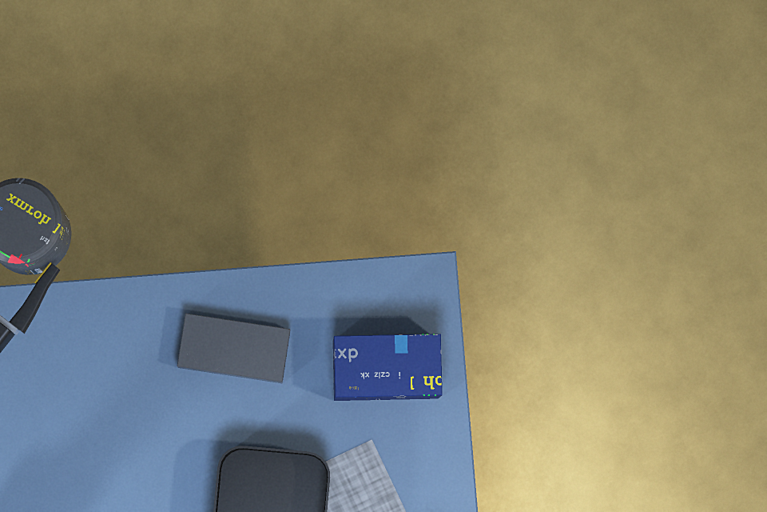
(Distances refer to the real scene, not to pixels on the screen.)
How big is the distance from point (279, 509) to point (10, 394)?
32.0 cm

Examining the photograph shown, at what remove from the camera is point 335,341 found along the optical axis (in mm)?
2499

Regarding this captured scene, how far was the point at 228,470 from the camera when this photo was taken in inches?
100.44

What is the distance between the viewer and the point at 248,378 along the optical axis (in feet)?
8.425

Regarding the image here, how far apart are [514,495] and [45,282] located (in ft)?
4.068

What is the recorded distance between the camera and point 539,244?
11.123ft

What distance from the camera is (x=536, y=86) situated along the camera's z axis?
3416 mm

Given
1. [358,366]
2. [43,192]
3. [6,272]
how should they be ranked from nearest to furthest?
[43,192], [358,366], [6,272]

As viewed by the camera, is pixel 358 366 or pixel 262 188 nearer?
pixel 358 366

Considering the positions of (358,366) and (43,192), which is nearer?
(43,192)

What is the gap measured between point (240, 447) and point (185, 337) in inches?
5.49

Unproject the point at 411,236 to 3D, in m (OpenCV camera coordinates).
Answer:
(0.040, -0.028, 3.384)

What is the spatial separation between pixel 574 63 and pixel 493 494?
2.102 feet

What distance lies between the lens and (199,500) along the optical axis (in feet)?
8.370

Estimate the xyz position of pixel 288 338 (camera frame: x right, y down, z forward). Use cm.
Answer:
(-10.4, 8.9, 254.6)

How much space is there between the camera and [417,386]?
249.7cm

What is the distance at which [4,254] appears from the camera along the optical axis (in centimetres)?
221.3

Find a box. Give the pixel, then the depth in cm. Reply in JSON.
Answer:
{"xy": [387, 367], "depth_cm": 249.8}
